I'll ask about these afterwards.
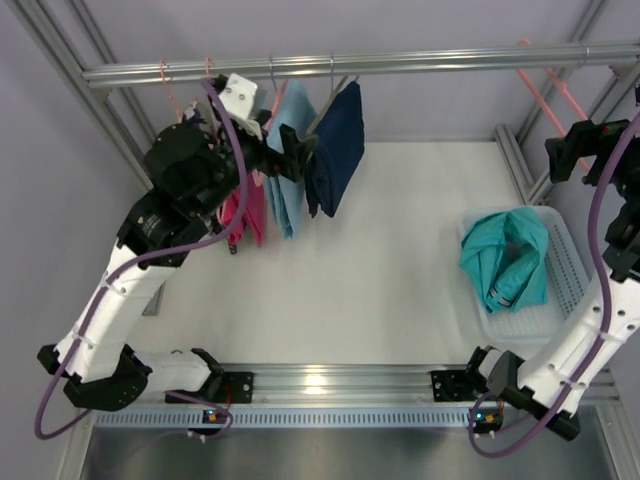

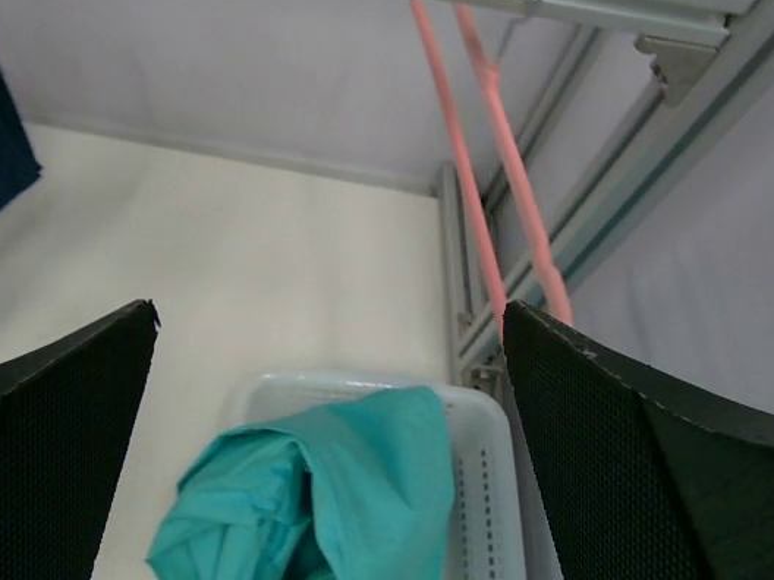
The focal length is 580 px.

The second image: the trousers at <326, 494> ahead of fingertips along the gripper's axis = 27 millimetres.
